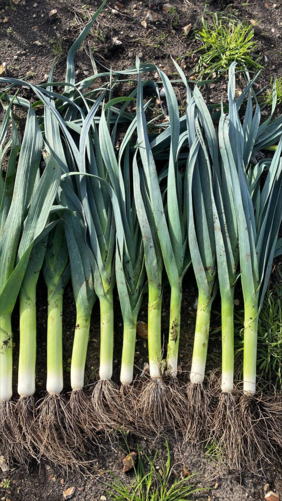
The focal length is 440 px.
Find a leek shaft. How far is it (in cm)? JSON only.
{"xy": [55, 342], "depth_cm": 82.6}
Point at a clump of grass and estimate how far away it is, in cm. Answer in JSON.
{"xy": [225, 45], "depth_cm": 103.5}
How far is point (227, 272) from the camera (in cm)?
82.3
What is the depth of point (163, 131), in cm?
91.2
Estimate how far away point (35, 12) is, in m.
1.071
